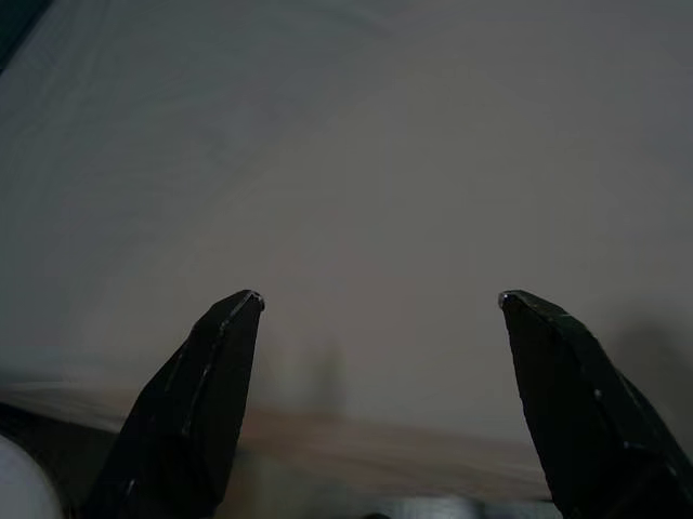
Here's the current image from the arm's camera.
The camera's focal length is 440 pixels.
viewer distance to the point at column 222, row 149 (inches): 18.2
the point at column 194, row 407 distance from lens (inches): 2.7
closer: the point at column 162, row 426 or the point at column 75, row 360: point at column 162, row 426
range to the point at column 562, row 489 (inches): 3.0
the point at column 556, row 482 z-depth (inches): 3.1
the point at column 620, row 411 distance from lens (inches): 2.7
true distance the point at column 222, row 149 to the point at column 562, row 489 (inches): 17.6
